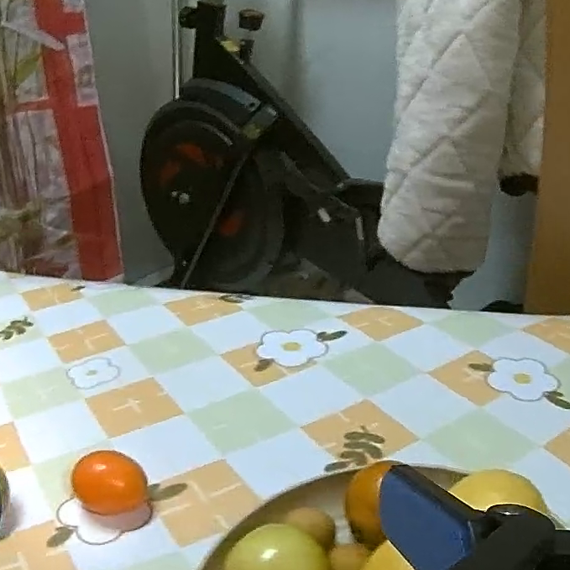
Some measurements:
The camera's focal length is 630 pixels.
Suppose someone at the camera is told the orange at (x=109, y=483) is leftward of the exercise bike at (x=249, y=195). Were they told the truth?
yes

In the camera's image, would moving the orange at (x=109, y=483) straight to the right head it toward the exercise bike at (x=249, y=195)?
yes

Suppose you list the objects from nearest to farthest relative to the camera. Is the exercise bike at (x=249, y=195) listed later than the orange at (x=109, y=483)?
yes

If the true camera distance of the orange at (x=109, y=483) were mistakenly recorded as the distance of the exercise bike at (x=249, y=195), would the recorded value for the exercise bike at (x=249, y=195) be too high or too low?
too low

